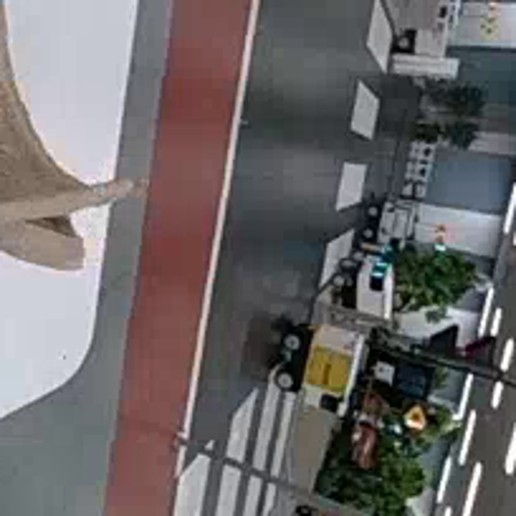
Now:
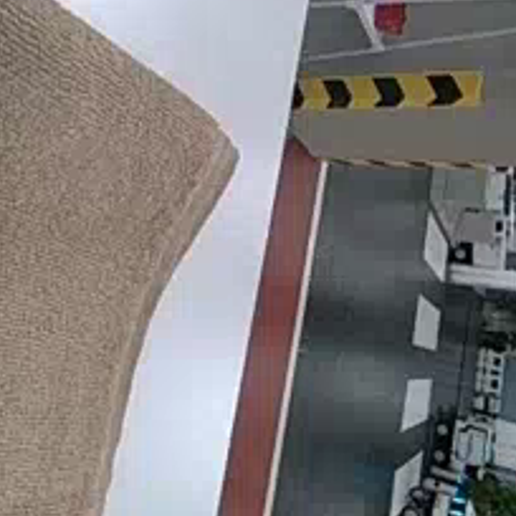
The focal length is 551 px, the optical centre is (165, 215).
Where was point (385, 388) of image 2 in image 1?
[322, 173]
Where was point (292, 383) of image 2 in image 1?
[234, 156]
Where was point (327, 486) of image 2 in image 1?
[267, 252]
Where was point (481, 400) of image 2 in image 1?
[410, 188]
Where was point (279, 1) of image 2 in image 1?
out of view
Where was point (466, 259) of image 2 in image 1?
[409, 48]
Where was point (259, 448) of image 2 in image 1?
[204, 214]
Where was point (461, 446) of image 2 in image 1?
[388, 223]
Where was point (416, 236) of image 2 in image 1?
[360, 24]
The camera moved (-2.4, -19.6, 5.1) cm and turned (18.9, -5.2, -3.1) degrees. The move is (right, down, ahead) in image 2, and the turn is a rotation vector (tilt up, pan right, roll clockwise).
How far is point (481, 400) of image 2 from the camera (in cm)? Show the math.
Match in image 1: (410, 188)
Lens distortion: small
With the camera's turn undone = (410, 188) rotated by (-18.9, 5.2, 3.1) degrees = (482, 394)
Parallax in y = 394 - 400 = -6 px, too small to triangulate
Estimated depth ≈ 1233.6 cm
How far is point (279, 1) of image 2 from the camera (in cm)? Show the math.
Match in image 1: out of view, so can't triangulate
Estimated depth ≈ 42.3 cm
